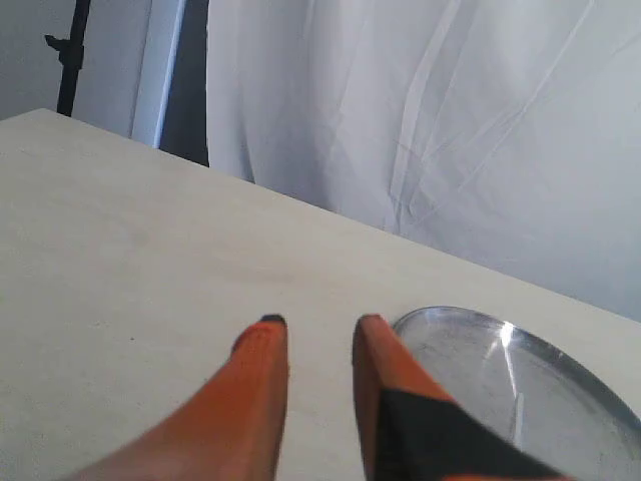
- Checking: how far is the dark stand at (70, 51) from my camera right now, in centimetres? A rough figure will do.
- I'd estimate 77 centimetres.
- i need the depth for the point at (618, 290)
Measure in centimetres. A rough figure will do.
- Maybe 79 centimetres.
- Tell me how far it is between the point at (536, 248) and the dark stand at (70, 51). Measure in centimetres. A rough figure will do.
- That's roughly 79 centimetres.
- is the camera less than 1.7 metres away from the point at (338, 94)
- yep
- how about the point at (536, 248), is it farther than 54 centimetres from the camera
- yep
